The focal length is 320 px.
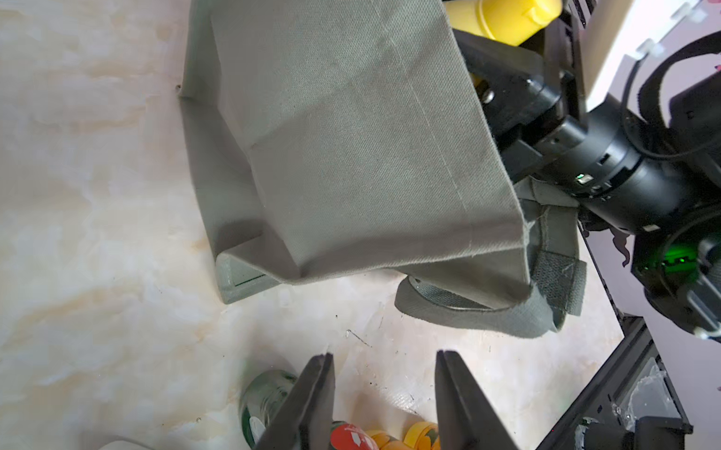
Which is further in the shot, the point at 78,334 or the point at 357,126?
the point at 78,334

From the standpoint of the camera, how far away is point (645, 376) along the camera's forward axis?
58.2 cm

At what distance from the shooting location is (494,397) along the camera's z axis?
42.6 centimetres

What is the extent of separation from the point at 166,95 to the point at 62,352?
0.720ft

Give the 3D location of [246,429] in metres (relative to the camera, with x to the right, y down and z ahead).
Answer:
(-0.088, 0.149, 0.270)

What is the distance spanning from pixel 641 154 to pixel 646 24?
0.231 ft

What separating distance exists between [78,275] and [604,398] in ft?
2.306

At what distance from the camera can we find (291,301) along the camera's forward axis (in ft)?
1.092

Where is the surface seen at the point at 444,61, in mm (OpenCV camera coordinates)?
(27, -49, 94)

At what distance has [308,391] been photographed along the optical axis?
8.0 cm

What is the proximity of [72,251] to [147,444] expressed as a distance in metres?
0.151

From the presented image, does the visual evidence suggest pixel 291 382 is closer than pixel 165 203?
Yes

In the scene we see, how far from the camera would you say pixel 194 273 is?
300 millimetres

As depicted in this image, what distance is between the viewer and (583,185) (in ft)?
0.579

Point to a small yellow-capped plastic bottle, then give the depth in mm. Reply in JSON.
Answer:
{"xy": [508, 3], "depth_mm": 129}

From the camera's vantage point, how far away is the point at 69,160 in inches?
10.87

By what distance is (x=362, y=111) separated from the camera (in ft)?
0.389

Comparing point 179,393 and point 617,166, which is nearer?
point 617,166
